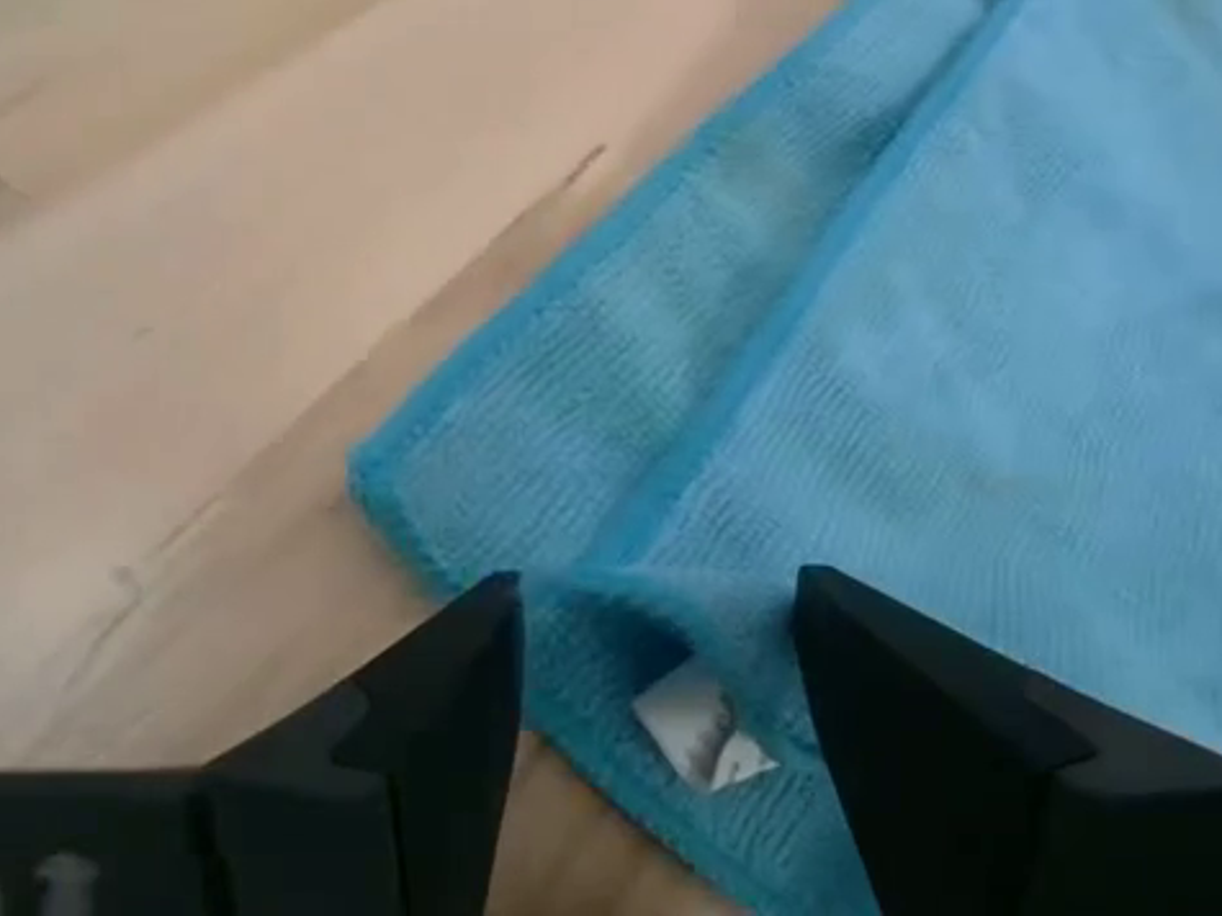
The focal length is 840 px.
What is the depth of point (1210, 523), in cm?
16.6
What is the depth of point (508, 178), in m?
0.144
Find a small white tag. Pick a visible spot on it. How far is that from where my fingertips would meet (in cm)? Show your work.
Where the fingertips would meet: pixel (656, 608), depth ≈ 11.0 cm
Small white tag: pixel (688, 724), depth ≈ 11.7 cm
Ahead = object depth - fingertip depth = 11.7 - 11.0 = 0.7 cm
Right of the fingertips ≈ 0.5 cm
Down from the fingertips ≈ 1.8 cm
Distance = sqrt(ahead^2 + right^2 + down^2) = sqrt(0.7^2 + 0.5^2 + 1.8^2) = 2.0 cm
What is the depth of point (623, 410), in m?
0.130
